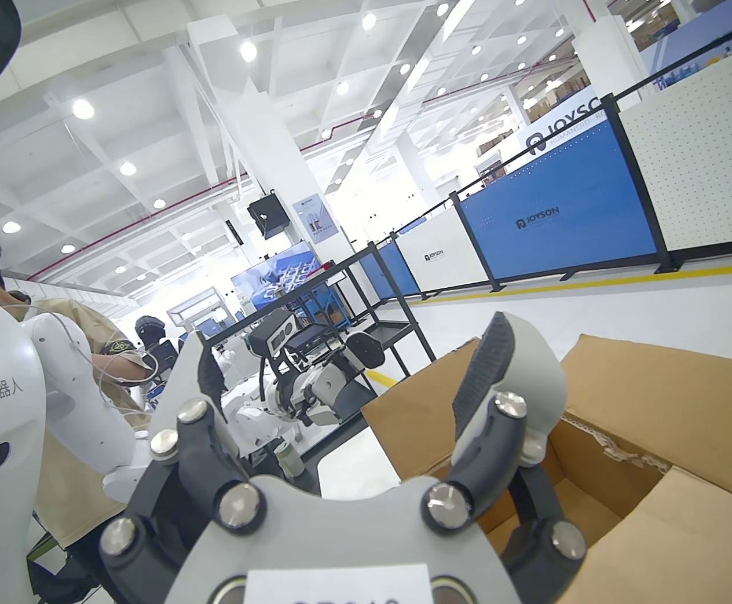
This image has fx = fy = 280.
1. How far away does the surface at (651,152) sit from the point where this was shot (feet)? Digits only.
5.0
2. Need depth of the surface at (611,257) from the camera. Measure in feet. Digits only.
6.6
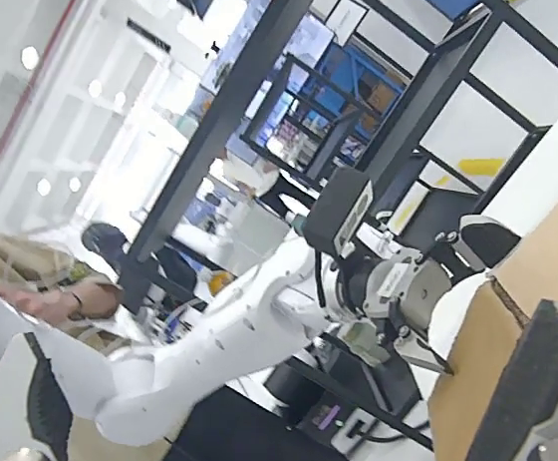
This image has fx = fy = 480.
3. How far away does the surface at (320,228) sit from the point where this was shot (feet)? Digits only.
1.3
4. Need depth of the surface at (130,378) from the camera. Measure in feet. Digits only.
2.0
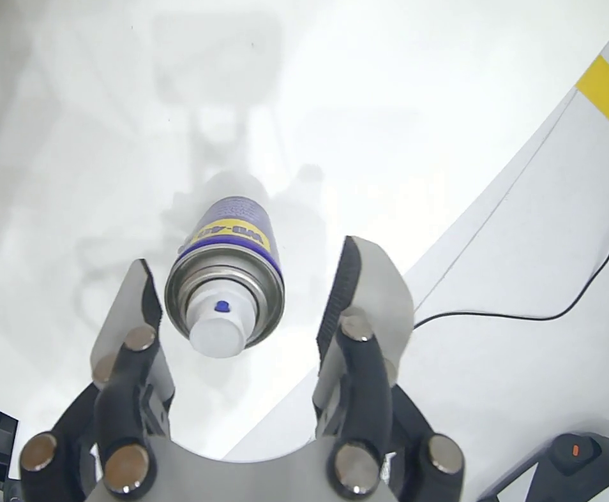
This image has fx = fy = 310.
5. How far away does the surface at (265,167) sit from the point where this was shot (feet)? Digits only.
0.6
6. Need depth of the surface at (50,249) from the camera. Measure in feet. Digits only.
0.6
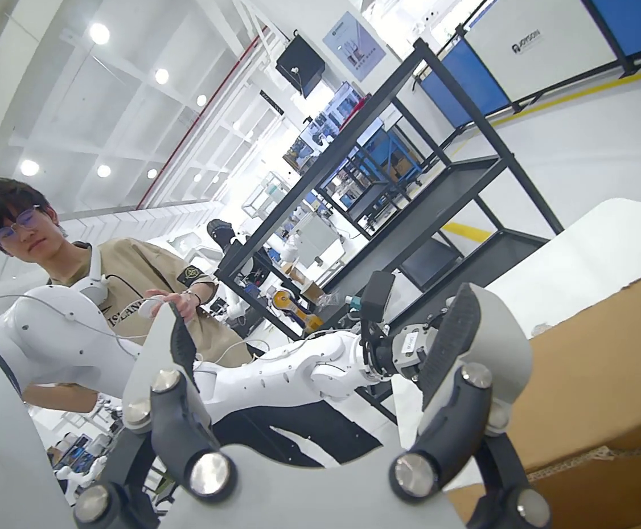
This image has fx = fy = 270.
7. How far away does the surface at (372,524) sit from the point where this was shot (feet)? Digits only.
0.2
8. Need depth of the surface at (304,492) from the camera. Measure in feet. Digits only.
0.2
